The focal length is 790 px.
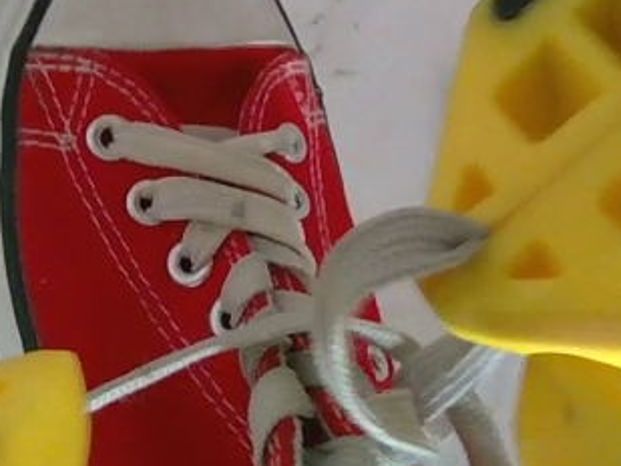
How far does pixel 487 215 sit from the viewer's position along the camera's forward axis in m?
0.093

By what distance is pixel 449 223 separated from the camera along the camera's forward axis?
9.1 centimetres

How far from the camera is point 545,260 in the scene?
0.090m

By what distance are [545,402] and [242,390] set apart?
7.6cm

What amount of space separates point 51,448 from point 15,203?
8.4 centimetres

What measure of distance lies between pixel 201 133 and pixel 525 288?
4.15 inches

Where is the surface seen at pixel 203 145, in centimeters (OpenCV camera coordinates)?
(-2.3, -1.9, 16.8)

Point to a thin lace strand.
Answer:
(155,370)

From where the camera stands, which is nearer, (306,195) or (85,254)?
(85,254)

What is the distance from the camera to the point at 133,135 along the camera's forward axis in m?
0.166

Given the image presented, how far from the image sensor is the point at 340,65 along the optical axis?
0.265 metres

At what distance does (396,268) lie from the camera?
90 mm

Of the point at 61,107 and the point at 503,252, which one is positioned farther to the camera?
the point at 61,107

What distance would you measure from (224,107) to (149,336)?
0.185 feet

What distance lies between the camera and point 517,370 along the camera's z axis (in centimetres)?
25.2

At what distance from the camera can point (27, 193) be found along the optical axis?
15.9 centimetres

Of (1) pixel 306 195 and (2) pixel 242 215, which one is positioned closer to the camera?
(2) pixel 242 215

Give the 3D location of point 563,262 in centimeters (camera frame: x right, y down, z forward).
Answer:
(2.8, 0.3, 8.7)
